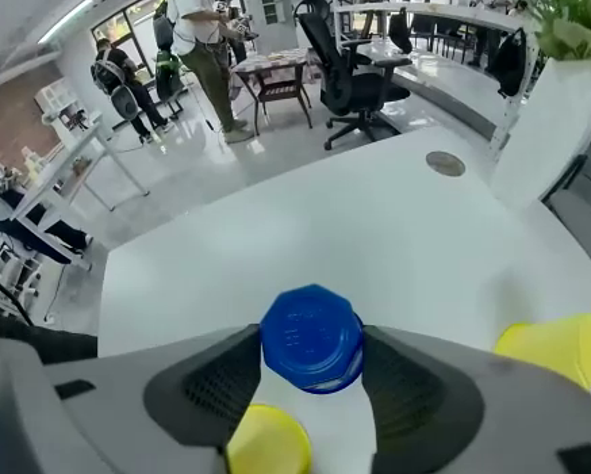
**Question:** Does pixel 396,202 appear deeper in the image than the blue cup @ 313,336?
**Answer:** yes

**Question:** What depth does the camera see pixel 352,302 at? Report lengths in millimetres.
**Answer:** approx. 161 mm

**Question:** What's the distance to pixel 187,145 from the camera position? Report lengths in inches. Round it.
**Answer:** approx. 82 in

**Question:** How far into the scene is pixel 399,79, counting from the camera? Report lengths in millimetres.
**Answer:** approx. 1792 mm

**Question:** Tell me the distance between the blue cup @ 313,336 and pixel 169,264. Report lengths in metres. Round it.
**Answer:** approx. 0.20 m

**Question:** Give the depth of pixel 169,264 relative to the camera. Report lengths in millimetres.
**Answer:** approx. 217 mm

